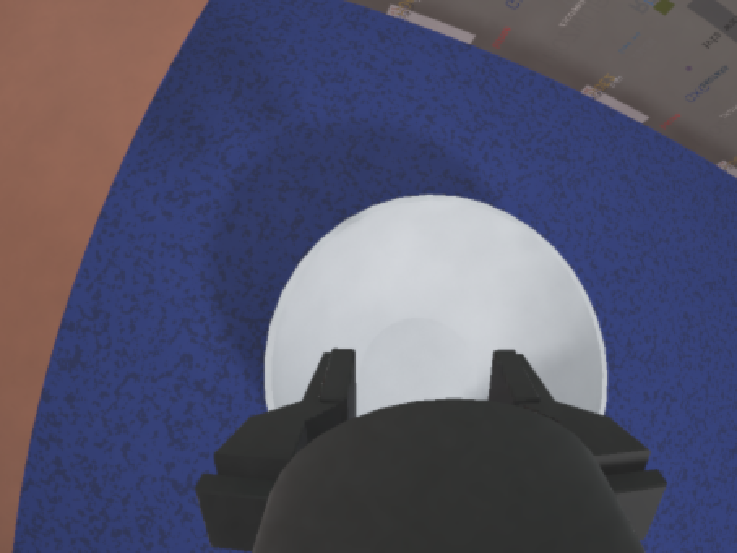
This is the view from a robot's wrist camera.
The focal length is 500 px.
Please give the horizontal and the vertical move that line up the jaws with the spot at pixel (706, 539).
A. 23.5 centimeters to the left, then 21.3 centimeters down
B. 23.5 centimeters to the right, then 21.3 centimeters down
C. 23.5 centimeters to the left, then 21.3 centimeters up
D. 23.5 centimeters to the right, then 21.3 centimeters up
B

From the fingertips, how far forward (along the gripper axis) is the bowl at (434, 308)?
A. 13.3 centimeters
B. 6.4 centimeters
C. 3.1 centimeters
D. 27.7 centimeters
A

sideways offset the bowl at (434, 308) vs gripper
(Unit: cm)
1.4 centimeters to the right

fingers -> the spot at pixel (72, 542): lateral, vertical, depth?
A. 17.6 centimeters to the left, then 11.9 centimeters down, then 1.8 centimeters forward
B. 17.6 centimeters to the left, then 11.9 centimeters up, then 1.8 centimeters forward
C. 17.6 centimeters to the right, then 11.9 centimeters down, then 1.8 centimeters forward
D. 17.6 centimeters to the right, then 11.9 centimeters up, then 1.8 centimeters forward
A

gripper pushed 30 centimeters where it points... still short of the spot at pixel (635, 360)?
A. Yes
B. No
B

